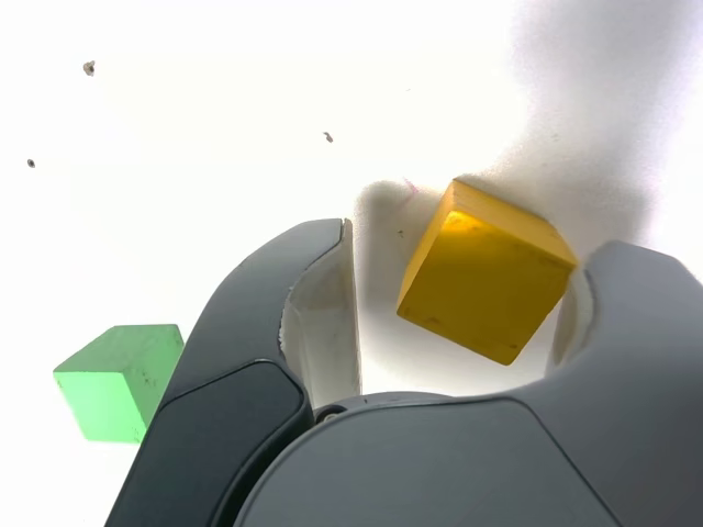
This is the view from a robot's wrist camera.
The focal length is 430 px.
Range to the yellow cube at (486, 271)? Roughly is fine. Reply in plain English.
About 12 cm.
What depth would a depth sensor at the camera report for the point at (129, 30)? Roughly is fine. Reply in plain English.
Maybe 15 cm.
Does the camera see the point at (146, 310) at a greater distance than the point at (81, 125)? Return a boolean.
True
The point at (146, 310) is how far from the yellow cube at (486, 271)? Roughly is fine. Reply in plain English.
Close to 16 cm.
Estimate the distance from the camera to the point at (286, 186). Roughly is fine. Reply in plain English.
Estimated at 16 cm.
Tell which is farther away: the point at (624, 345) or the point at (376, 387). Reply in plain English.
The point at (376, 387) is more distant.
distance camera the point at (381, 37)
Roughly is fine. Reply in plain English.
Close to 14 cm.
